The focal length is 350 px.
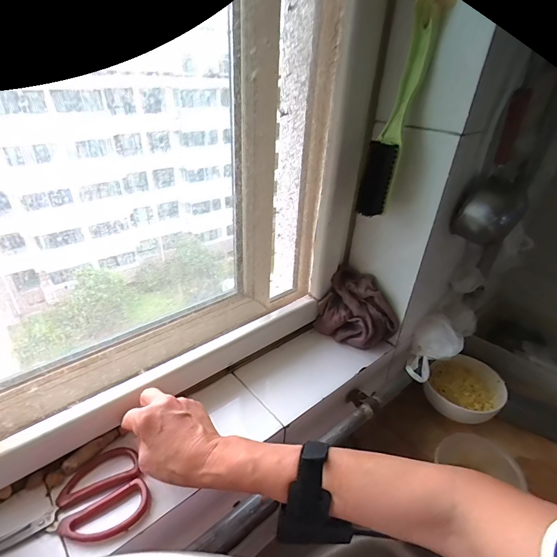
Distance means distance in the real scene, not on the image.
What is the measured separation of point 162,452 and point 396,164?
416mm

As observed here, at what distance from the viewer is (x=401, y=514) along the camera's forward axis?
26.3 centimetres

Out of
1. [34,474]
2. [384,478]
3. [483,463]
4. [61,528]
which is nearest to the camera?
[384,478]

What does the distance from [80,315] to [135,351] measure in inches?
3.16

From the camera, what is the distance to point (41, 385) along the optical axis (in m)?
0.342

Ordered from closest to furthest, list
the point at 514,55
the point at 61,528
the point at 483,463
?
the point at 61,528, the point at 514,55, the point at 483,463

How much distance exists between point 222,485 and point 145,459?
8.3 cm

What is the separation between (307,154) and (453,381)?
1.543 feet

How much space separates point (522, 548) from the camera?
0.695 ft

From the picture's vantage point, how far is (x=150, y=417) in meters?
0.328

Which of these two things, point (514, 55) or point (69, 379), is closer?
point (69, 379)

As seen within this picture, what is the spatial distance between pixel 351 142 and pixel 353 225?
131mm

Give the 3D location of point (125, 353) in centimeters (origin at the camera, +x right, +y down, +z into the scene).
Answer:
(-17.8, 8.7, 39.7)

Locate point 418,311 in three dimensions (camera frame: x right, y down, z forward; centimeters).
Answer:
(23.6, 5.8, 58.8)

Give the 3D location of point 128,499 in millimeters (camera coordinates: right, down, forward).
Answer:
(-157, 230, 347)

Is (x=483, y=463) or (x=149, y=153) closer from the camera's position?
(x=149, y=153)

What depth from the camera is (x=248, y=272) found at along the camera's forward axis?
1.805 feet

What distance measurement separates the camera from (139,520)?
13.25 inches

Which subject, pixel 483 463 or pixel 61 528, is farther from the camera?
pixel 483 463

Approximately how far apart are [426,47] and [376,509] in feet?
1.533

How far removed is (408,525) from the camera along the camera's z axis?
262 millimetres

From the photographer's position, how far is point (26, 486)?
35.8 cm

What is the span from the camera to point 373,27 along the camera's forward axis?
41.8 centimetres
